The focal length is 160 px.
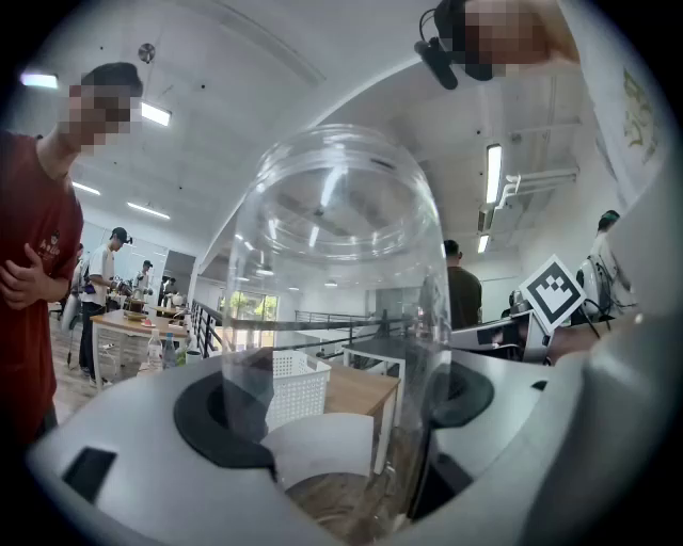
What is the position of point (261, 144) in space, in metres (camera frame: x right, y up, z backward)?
(-1.299, 2.082, -2.105)

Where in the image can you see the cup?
[336, 267]

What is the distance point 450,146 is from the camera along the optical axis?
166.1 centimetres

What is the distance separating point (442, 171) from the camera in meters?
2.153

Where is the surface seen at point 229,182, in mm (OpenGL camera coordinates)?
(-2420, 1913, -2863)

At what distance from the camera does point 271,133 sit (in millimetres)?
1941

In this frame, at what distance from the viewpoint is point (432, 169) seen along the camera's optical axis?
2.161 meters

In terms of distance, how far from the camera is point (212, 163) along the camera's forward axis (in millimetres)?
2318

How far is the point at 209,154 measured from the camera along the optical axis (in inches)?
82.37

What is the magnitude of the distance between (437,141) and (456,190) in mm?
1226

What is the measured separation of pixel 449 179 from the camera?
2279 millimetres

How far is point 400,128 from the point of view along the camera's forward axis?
5.243 feet
